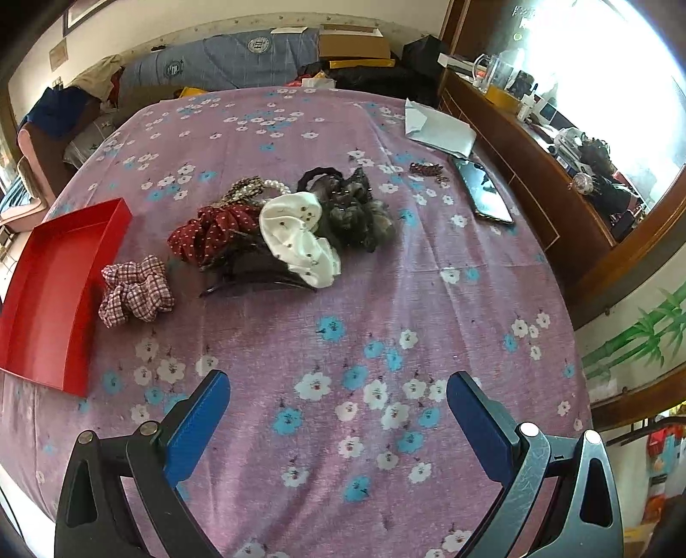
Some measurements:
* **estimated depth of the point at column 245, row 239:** 212 millimeters.
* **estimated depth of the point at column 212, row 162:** 320 millimeters.
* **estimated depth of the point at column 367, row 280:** 252 millimeters.
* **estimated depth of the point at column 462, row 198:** 348 millimeters.
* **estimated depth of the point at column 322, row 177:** 256 millimeters.
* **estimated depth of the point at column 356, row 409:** 193 millimeters.
